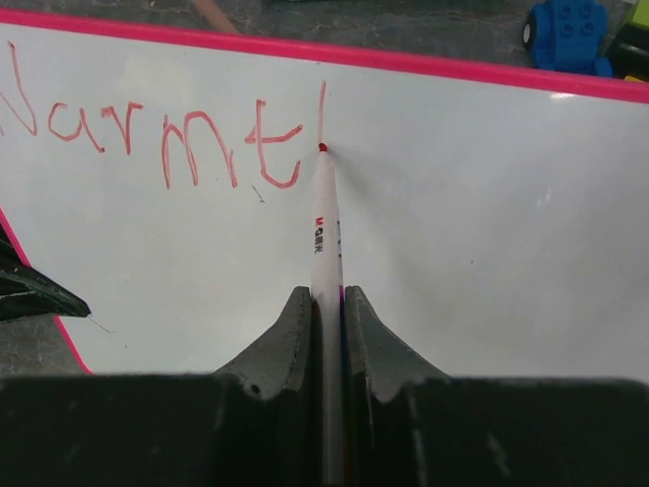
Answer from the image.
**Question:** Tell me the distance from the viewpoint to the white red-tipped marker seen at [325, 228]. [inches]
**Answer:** The camera is 5.9 inches from the white red-tipped marker seen at [325, 228].

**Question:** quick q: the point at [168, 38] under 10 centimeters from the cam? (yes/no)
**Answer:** no

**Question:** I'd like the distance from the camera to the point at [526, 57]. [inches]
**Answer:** 15.2 inches or so.

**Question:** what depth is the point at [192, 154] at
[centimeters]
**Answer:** It's roughly 20.8 centimeters from the lens.

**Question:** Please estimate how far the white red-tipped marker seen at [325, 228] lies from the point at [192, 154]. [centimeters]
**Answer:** Roughly 9.3 centimeters.

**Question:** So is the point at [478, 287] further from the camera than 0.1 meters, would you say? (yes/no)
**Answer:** yes

